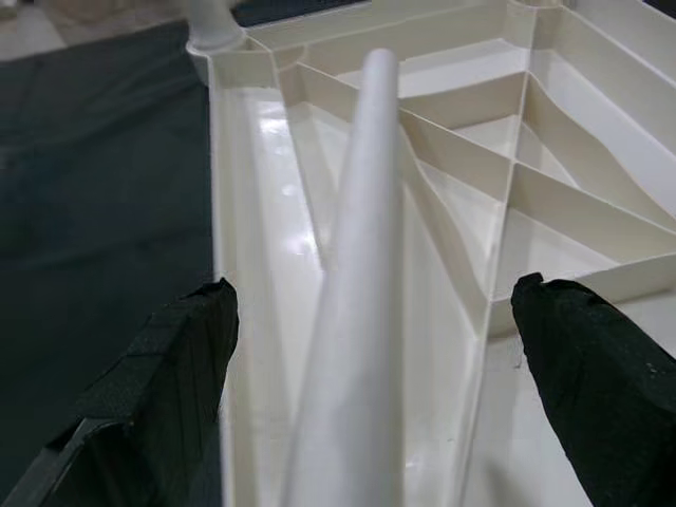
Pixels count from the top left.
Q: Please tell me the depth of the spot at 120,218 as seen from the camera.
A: Approximately 11.5 inches.
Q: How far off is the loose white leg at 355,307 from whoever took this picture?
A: Approximately 5.6 inches.
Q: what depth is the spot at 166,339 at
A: 2.8 inches, roughly.
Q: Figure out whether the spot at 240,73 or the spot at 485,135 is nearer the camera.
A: The spot at 485,135 is closer to the camera.
